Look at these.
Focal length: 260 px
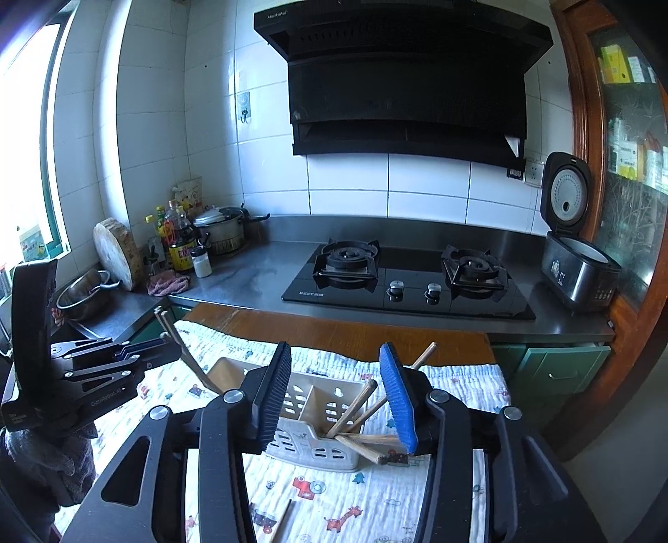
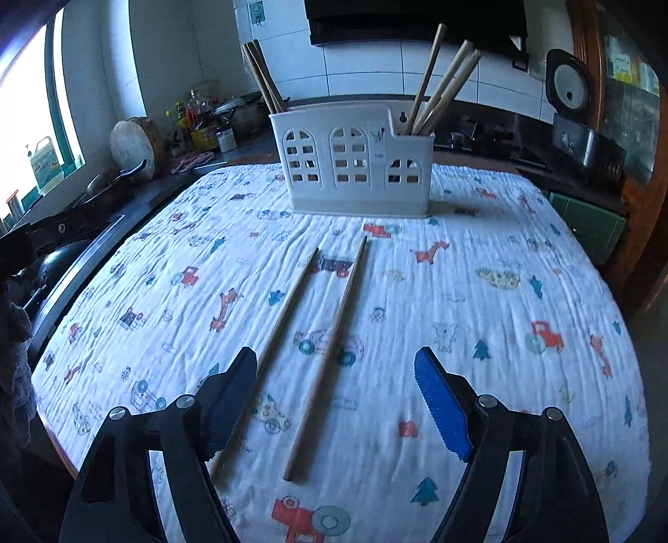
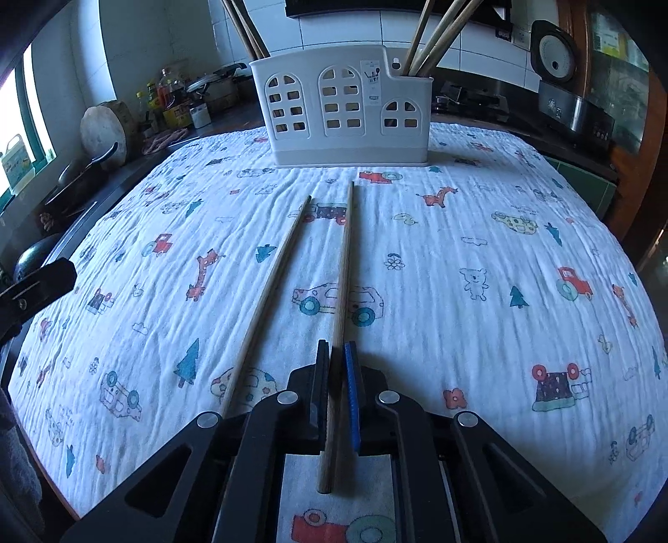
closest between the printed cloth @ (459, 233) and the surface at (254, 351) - the surface at (254, 351)
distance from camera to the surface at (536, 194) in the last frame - 22 cm
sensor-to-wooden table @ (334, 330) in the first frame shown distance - 58 cm
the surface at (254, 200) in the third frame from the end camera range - 111 cm
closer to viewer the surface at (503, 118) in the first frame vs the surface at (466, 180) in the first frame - the surface at (503, 118) in the first frame
